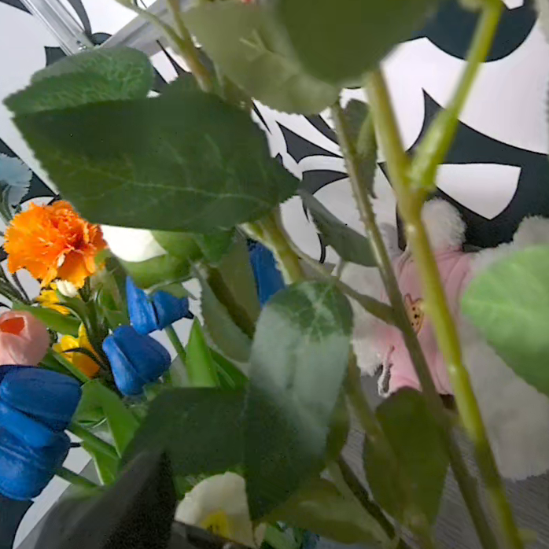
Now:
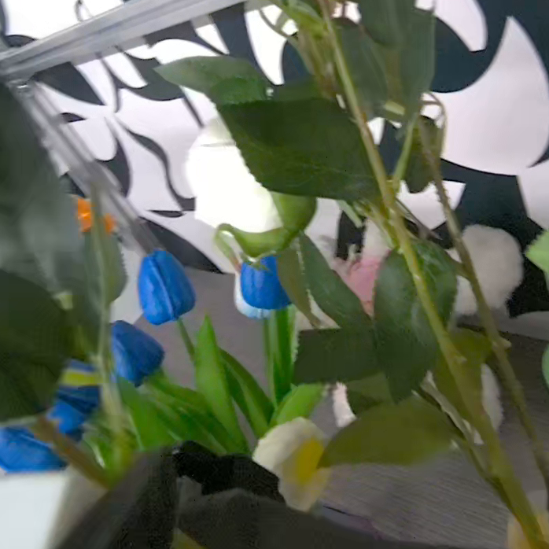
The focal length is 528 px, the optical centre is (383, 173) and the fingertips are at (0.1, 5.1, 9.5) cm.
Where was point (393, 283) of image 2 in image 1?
[273, 340]
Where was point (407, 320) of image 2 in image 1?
[289, 392]
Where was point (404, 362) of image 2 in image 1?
[279, 451]
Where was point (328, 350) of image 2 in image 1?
[184, 422]
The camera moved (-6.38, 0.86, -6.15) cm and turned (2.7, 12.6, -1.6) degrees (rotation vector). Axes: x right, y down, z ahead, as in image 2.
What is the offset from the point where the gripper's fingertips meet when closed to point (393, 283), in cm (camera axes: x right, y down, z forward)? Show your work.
Match in image 1: (273, 340)
Lens distortion: small
Without the rotation = (273, 340) rotated by (-2.7, -12.6, 1.6) degrees = (135, 377)
Parallax in x = 135 − 393 = -258 px
Pixels from centre = 135 − 383 = -248 px
Depth = (focal length × move right − pixels from centre × move ahead) ÷ parallax = (528 × (-6.38) − (-248) × (-6.15)) ÷ (-258) = (-3368.64 − 1525.2) ÷ (-258) = -4893.84 ÷ (-258) = 19.0 cm
Right of the camera ≈ 0.4 cm
Down from the camera ≈ 3.7 cm
Offset = (right, down, depth) − fingertips = (0.4, 3.7, 19.0) − (0.1, 5.1, 9.5) = (0.3, -1.4, 9.5) cm
Between the fingers? no
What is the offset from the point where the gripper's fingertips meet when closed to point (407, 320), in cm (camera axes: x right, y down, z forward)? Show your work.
Match in image 1: (289, 392)
Lens distortion: small
Without the rotation = (289, 392) rotated by (-2.7, -12.6, 1.6) degrees = (151, 434)
Parallax in x = 151 − 407 = -256 px
Pixels from centre = 151 − 383 = -232 px
Depth = (focal length × move right − pixels from centre × move ahead) ÷ parallax = (528 × (-6.38) − (-232) × (-6.15)) ÷ (-256) = (-3368.64 − 1426.8) ÷ (-256) = -4795.44 ÷ (-256) = 18.7 cm
Right of the camera ≈ 0.8 cm
Down from the camera ≈ 4.9 cm
Offset = (right, down, depth) − fingertips = (0.8, 4.9, 18.7) − (0.1, 5.1, 9.5) = (0.7, -0.2, 9.2) cm
Between the fingers? no
